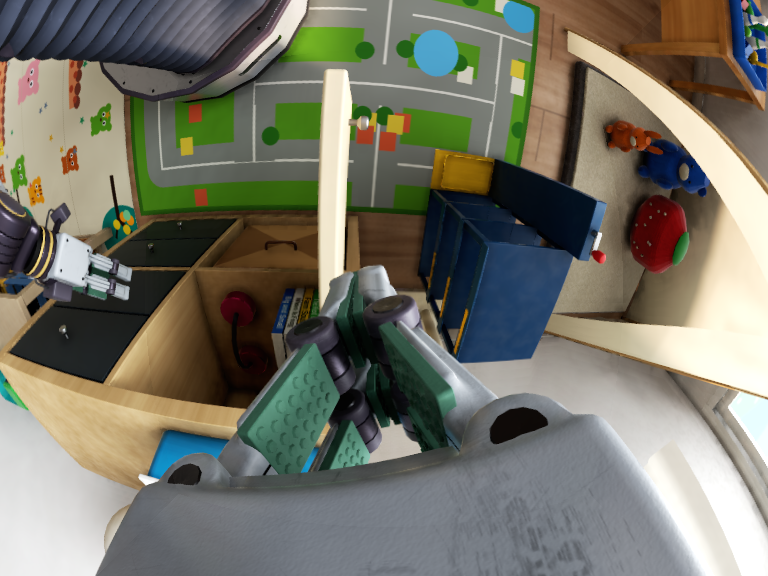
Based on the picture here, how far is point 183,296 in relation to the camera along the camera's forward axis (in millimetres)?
542

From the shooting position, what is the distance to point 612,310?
1240 mm

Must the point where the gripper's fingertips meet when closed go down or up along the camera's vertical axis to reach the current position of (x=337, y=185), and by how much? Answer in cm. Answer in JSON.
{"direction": "up", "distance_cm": 9.3}

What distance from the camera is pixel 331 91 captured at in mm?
171

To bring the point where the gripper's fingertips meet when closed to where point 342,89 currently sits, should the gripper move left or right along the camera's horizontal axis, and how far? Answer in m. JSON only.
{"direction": "left", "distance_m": 0.023}

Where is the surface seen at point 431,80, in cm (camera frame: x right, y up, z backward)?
(14.1, 61.8, -75.4)

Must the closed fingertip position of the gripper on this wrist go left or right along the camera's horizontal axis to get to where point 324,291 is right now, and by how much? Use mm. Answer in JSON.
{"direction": "left", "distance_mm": 45}

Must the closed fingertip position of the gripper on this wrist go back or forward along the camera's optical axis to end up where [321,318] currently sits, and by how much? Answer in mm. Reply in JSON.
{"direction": "back", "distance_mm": 36}

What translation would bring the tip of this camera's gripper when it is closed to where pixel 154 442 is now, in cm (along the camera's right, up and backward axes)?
(-33.0, -20.5, -18.7)

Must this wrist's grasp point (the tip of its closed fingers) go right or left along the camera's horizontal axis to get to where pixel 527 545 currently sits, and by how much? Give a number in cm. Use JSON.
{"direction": "right", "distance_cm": 1.8}

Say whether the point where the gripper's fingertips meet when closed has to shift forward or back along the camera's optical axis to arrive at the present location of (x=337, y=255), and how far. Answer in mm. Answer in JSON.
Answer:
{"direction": "forward", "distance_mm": 109}

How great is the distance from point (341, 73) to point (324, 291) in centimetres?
16.9

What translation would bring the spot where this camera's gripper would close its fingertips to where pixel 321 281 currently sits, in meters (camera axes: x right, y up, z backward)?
(-0.046, 0.026, -0.118)

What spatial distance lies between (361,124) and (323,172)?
16.3cm

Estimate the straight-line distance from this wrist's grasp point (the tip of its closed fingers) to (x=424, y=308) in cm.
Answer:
103.2

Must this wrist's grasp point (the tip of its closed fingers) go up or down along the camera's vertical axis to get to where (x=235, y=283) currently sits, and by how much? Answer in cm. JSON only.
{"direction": "up", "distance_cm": 3.0}

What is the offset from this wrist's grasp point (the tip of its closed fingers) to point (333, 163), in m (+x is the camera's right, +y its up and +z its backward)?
(-0.030, 0.107, -0.070)

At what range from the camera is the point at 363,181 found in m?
0.91

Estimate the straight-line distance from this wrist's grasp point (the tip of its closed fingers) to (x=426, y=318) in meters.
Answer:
0.99

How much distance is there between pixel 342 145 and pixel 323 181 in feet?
0.10
